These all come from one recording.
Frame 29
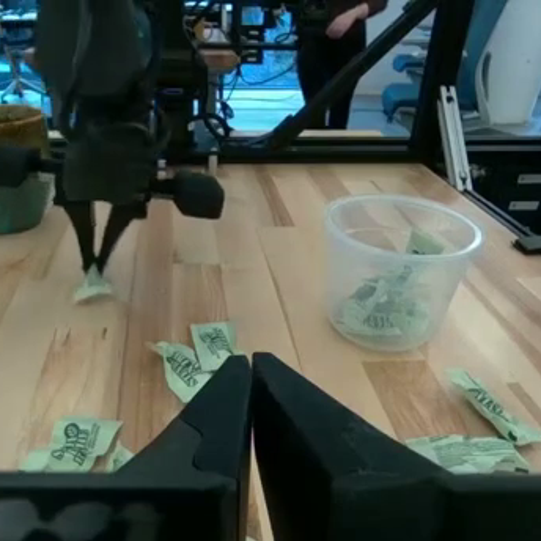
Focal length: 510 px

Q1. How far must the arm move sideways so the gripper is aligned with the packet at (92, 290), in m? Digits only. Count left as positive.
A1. +0.111

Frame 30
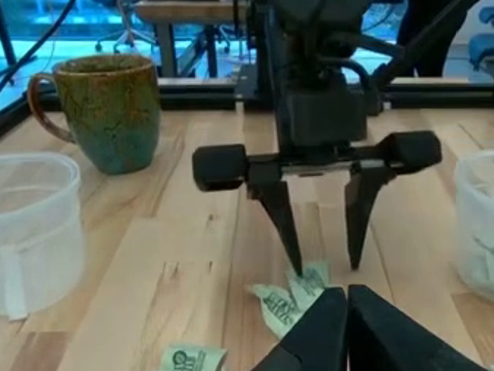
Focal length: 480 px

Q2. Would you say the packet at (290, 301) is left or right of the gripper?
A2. left

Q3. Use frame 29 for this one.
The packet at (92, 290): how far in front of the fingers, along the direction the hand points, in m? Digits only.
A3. 0.315

